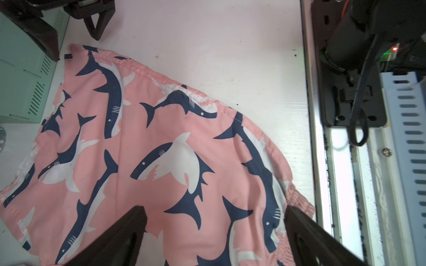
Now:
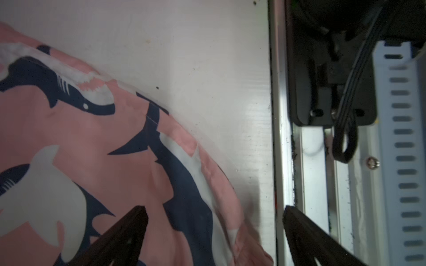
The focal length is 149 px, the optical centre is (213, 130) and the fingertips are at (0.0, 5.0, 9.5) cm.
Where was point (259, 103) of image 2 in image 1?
[300, 113]
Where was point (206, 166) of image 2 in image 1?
[268, 146]
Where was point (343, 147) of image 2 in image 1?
[358, 138]
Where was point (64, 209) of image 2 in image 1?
[189, 166]
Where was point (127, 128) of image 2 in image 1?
[223, 125]
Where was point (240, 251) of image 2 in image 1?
[291, 195]
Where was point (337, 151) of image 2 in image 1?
[354, 140]
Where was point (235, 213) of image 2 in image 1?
[287, 172]
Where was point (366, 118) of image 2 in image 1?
[378, 122]
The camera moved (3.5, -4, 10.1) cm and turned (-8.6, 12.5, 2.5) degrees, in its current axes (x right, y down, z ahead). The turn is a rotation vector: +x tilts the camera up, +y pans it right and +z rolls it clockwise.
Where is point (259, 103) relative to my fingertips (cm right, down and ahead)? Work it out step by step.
Same point in image 1: (300, 113)
Lens distortion: small, but non-square pixels can throw off triangulation
Depth by eye ≈ 13.2 cm
Right of the camera ≈ 4.1 cm
Down from the camera ≈ -2.2 cm
From the fingertips = (right, down, depth) − fingertips = (4.1, -2.2, 13.2) − (0.0, 5.0, 9.5) = (4.1, -7.2, 3.7) cm
Between the fingers? no
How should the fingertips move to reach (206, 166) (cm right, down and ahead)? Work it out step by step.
Same point in image 1: (268, 146)
Lens distortion: small
Corrected for the turn = (268, 146) rotated by (8.6, -12.5, -2.5) degrees = (233, 122)
Shift in y = 122 − 166 = -44 px
Pixels from centre = 122 − 130 = -8 px
Depth = (focal length × move down − pixels from centre × move ahead) / shift = (149 × (-4) − (-8) × 10.1) / (-44) = (-596 − (-80.8)) / (-44) = -515.2 / (-44) = 11.7 cm
Right of the camera ≈ -0.5 cm
Down from the camera ≈ 2.6 cm
From the fingertips = (right, down, depth) − fingertips = (-0.5, 2.6, 11.7) − (0.0, 5.0, 9.5) = (-0.5, -2.4, 2.2) cm
Between the fingers? no
